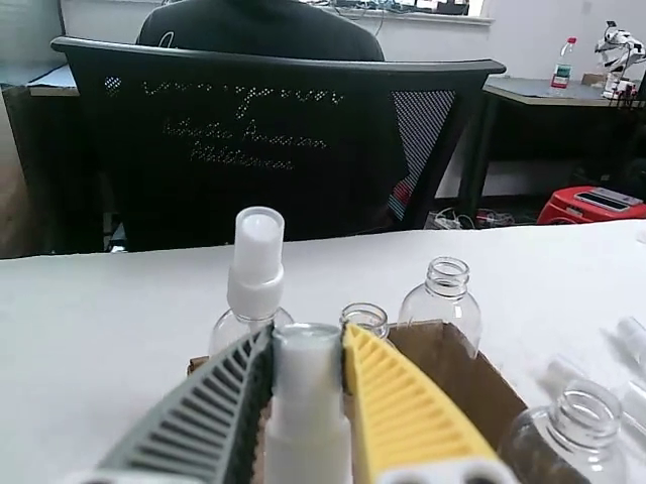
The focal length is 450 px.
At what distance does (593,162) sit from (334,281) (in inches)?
107.44

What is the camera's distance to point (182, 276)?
0.39 meters

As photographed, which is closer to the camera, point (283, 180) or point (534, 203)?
point (283, 180)

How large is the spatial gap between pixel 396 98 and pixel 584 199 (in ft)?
4.99

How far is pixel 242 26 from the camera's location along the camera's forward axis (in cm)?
73.9

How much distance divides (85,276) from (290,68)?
0.30 meters

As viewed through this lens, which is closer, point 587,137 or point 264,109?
point 264,109

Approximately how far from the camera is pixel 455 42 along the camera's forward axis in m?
2.38

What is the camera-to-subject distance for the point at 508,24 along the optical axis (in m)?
2.40

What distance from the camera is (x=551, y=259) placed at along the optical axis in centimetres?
45.9

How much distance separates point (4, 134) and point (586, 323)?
4.966 feet

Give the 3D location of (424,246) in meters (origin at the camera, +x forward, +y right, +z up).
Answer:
(0.467, 0.104, -0.003)

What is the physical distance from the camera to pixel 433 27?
232.0cm

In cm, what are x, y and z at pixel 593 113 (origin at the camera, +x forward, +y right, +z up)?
(256.5, 151.6, 73.2)

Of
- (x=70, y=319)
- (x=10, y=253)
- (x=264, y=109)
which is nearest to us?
(x=70, y=319)

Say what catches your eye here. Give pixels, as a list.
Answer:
- black mesh chair (273, 131)

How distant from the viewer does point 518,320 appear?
1.192 feet

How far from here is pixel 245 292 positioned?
0.20 metres
